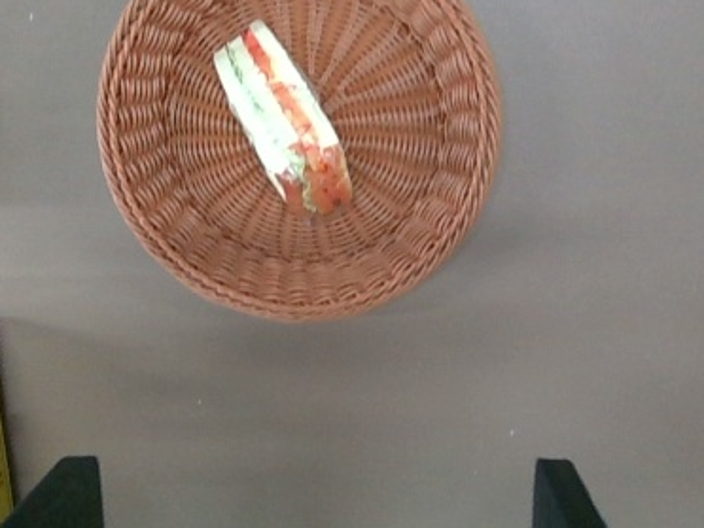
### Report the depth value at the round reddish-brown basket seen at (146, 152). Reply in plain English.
I'd say 22.4 inches.

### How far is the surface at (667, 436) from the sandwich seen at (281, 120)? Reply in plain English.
About 17.2 inches, straight-line.

